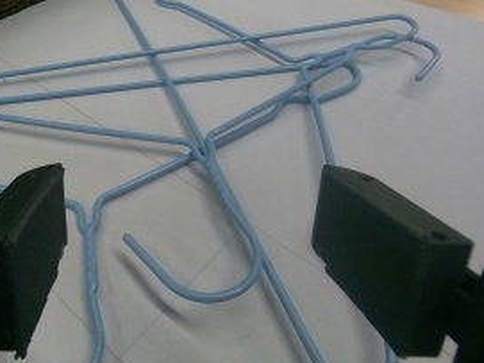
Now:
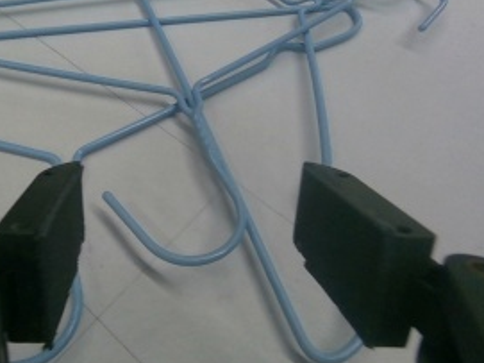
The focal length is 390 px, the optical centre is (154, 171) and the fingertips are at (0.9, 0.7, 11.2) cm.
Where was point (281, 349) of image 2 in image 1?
out of view
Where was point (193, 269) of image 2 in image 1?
[212, 307]
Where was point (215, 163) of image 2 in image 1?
[230, 205]
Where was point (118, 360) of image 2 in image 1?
out of view
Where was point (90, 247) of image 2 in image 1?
[110, 288]
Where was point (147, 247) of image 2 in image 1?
[166, 285]
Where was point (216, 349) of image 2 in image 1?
out of view
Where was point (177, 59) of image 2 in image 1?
[190, 114]
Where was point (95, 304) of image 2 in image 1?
[116, 345]
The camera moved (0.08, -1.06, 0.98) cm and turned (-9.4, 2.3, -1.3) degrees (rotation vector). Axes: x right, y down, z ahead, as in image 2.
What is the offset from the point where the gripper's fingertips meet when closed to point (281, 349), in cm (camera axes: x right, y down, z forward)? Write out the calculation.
Same point in image 1: out of view, so can't triangulate
Estimated depth ≈ 15.5 cm
Right of the camera = (x - centre x) · depth / focal length = (281 - 154) · 15.5 / 390 = 5.0 cm
Down from the camera = (y - centre y) · depth / focal length = (349 - 171) · 15.5 / 390 = 7.1 cm
From the fingertips = (right, down, depth) - fingertips = (5.0, 7.1, 15.5) - (0.9, 0.7, 11.2) = (4.1, 6.4, 4.3) cm
Between the fingers? no
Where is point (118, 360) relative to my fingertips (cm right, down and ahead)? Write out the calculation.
Same point in image 1: out of view, so can't triangulate
Estimated depth ≈ 15.2 cm
Right of the camera = (x - centre x) · depth / focal length = (118 - 154) · 15.2 / 390 = -1.4 cm
Down from the camera = (y - centre y) · depth / focal length = (360 - 171) · 15.2 / 390 = 7.4 cm
From the fingertips = (right, down, depth) - fingertips = (-1.4, 7.4, 15.2) - (0.9, 0.7, 11.2) = (-2.3, 6.7, 4.0) cm
Between the fingers? no
